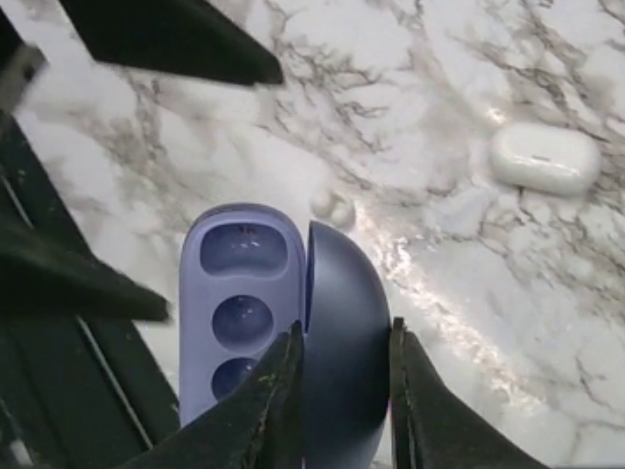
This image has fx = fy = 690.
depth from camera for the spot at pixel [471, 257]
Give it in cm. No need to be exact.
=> 41cm.
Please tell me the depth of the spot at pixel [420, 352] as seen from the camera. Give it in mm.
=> 126mm.
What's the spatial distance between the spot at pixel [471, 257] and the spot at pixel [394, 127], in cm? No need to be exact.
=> 11cm.
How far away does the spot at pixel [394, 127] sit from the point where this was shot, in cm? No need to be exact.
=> 46cm.
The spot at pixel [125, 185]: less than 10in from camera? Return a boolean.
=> False
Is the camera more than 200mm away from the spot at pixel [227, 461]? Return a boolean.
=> False
